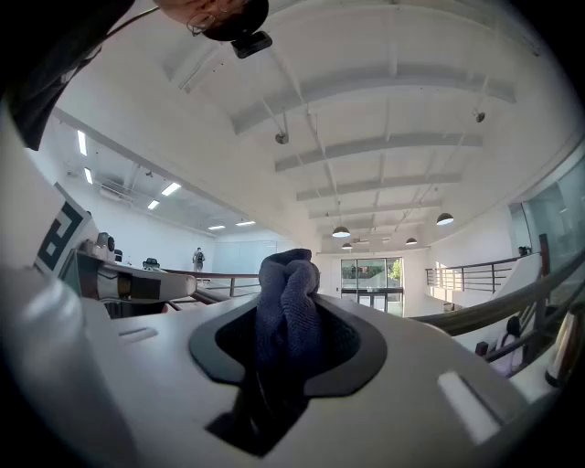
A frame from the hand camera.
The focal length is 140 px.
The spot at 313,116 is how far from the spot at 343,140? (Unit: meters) 0.83 meters
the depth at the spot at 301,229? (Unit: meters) 5.06 meters
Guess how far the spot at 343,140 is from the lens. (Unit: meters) 2.47 meters
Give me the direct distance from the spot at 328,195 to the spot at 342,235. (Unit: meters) 1.34 meters
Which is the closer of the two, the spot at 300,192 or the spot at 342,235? the spot at 342,235
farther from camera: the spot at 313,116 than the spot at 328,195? no
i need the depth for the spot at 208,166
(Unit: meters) 1.79 meters
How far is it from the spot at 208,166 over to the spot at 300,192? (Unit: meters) 3.17 meters
